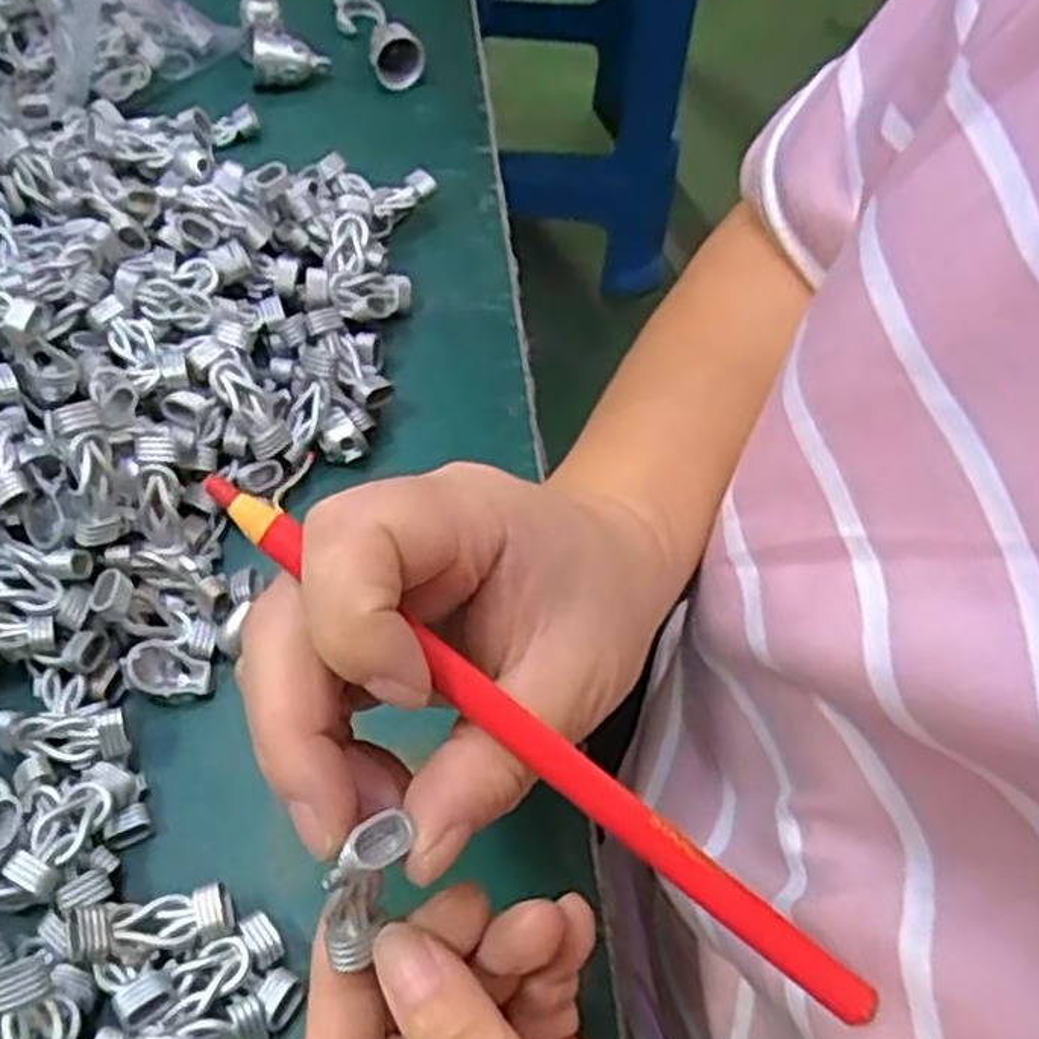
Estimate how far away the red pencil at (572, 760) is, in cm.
20.4
